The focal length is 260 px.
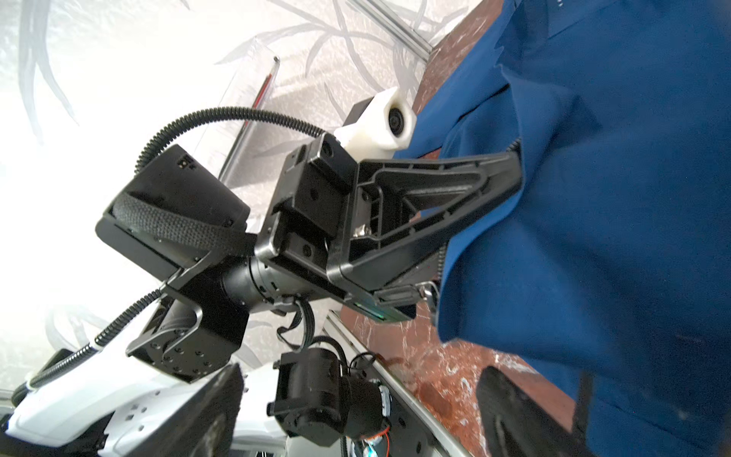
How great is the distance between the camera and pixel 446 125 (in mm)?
434

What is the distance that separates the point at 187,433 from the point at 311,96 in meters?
0.689

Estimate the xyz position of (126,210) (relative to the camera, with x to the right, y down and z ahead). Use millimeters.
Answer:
(-114, -10, 127)

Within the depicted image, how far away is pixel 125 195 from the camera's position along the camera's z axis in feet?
0.423

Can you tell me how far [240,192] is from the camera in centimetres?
58.8

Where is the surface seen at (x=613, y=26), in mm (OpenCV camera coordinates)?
(227, -169, 228)

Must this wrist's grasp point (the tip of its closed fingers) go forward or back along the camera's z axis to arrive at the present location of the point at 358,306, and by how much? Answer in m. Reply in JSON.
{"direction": "forward", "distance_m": 0.047}

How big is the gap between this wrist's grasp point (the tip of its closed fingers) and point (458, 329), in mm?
46

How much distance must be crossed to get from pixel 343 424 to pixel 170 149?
29.3 cm

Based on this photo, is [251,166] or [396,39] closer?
[251,166]

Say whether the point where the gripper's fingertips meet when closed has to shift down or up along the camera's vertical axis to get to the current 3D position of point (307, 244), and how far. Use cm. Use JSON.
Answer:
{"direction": "up", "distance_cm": 4.4}

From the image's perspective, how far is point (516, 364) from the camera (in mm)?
232

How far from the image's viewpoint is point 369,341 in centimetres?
44.9

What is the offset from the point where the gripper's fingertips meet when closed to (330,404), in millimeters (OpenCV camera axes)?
(-27, 123, 180)

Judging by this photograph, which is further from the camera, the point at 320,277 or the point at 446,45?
the point at 446,45

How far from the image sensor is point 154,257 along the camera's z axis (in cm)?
14.7

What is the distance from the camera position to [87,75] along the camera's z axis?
19.01 inches

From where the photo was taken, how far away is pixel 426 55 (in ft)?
2.396

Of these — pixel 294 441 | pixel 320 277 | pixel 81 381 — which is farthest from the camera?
pixel 294 441

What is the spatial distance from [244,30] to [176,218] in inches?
25.09

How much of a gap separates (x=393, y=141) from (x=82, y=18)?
2.253 feet

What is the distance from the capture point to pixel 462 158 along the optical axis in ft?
0.380

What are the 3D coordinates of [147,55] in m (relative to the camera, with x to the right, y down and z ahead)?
(-0.419, -0.331, 0.517)

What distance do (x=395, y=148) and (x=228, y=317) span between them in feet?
0.534

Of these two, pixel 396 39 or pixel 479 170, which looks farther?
pixel 396 39

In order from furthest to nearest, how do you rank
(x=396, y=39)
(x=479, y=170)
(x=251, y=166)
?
(x=396, y=39) → (x=251, y=166) → (x=479, y=170)
